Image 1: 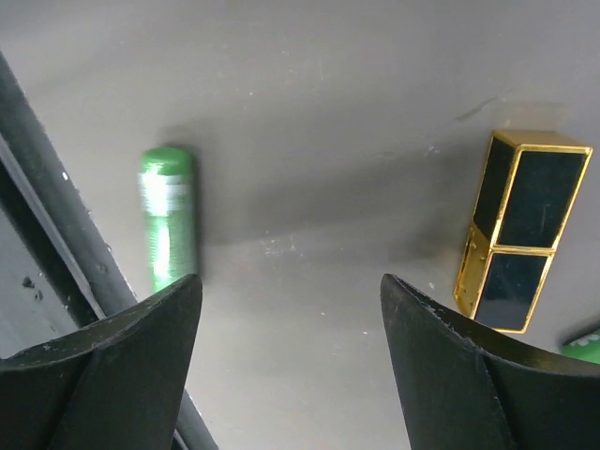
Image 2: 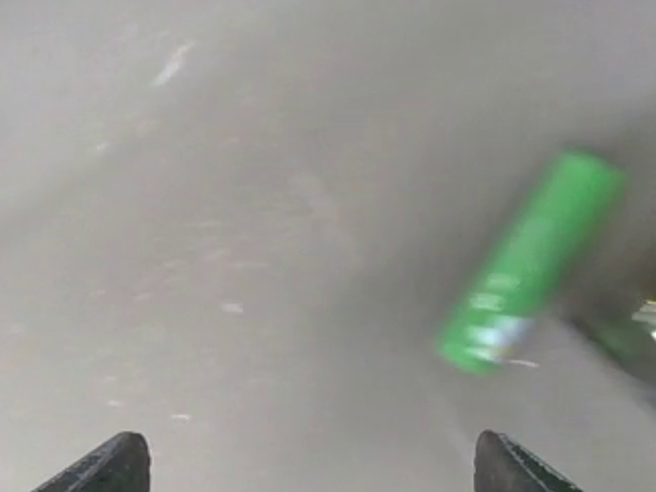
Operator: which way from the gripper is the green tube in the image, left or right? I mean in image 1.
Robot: left
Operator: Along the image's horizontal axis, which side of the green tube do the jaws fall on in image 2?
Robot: left
